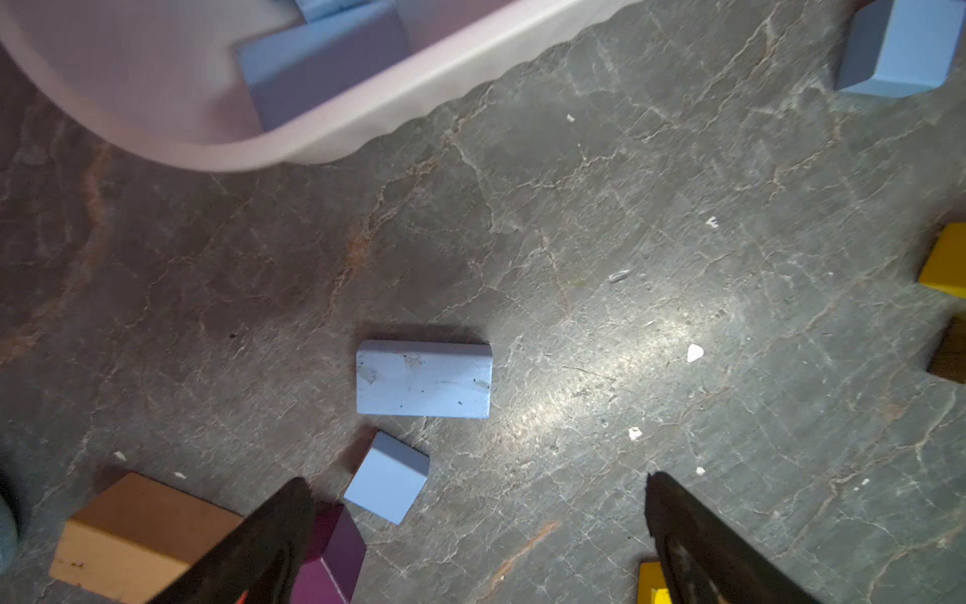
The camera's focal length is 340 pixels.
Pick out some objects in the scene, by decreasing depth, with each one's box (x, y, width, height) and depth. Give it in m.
1. light blue block: [344, 432, 86, 92]; 0.160 m
2. purple block: [290, 505, 76, 99]; 0.151 m
3. light blue block: [356, 340, 137, 79]; 0.151 m
4. yellow block: [50, 473, 192, 131]; 0.148 m
5. light blue block: [238, 0, 173, 131]; 0.123 m

